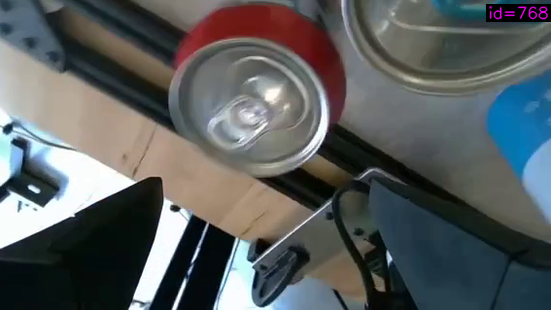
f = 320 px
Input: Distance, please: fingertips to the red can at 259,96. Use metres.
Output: 0.034 meters.
